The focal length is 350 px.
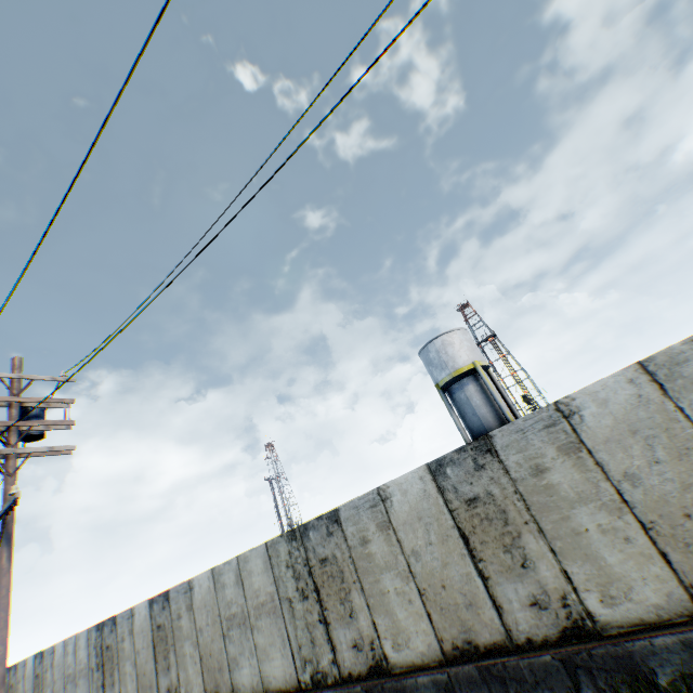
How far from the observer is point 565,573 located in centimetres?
506

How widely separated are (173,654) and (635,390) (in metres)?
13.4

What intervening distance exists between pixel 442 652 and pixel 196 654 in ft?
24.7

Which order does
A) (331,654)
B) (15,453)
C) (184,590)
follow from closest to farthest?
(331,654) < (15,453) < (184,590)

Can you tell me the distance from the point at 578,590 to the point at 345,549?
4.13 m

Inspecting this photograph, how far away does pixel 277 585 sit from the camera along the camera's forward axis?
8195mm

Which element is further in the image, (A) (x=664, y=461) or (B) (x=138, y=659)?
(B) (x=138, y=659)

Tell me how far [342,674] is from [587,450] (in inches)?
251

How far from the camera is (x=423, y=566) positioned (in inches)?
247

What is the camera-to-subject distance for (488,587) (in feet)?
18.4

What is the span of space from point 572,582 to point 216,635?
8950 millimetres

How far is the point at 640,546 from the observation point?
4641 millimetres

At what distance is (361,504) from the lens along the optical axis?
7.23m

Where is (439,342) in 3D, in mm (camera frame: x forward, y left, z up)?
(25172, -6726, 275)

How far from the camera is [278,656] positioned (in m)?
7.84

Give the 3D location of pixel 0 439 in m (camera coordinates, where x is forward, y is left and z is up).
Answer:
(7.86, 7.85, -2.10)

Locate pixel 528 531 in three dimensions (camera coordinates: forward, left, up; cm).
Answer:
(541, -285, -288)

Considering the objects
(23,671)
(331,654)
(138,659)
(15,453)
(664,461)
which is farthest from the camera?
(23,671)

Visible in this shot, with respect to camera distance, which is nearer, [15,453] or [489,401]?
[15,453]

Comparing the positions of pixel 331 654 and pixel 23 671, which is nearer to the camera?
pixel 331 654

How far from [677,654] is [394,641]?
4.15 metres

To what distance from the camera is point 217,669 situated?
8.93 meters

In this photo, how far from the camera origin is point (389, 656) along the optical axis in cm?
638
